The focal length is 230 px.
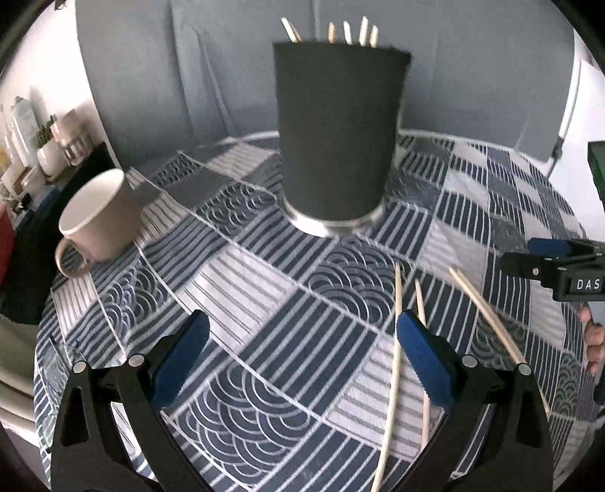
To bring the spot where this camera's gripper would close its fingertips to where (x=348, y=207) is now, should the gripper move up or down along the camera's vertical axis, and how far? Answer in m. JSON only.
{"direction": "up", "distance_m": 0.069}

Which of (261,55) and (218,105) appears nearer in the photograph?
(261,55)

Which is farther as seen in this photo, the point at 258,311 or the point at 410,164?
the point at 410,164

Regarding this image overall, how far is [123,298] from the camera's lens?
173 millimetres

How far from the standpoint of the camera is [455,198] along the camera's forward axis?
25.3 centimetres

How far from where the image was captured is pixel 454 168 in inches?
11.85

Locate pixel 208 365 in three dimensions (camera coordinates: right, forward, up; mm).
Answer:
(-66, 142, -84)

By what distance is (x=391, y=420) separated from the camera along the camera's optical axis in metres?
0.11

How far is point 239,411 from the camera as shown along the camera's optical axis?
12.2 centimetres

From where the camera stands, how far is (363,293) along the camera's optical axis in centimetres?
17.8

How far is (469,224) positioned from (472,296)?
101 mm

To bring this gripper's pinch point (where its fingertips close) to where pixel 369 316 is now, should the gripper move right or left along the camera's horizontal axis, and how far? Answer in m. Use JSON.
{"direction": "right", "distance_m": 0.052}

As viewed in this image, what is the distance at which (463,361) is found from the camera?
2.43 inches

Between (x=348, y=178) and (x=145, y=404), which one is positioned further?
(x=348, y=178)

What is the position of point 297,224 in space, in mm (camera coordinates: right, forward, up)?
(-4, 224, 22)

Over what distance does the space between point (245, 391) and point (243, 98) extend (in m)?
0.37

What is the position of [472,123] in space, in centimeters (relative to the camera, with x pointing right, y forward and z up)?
(35.8, 33.9, 25.8)

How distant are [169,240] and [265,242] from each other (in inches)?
4.11

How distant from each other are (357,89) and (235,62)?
0.807 feet

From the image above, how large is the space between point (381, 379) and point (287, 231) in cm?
15.2

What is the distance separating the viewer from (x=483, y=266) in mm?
187

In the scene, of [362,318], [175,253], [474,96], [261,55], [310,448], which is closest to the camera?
[310,448]

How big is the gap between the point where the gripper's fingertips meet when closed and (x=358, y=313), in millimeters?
59

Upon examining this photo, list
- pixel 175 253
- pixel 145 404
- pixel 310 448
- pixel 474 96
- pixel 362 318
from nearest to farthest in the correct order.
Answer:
pixel 145 404
pixel 310 448
pixel 362 318
pixel 175 253
pixel 474 96

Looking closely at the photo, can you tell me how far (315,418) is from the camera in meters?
0.12

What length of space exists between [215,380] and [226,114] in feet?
1.16

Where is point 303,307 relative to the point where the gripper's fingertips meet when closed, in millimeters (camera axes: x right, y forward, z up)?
(2, 41, -11)
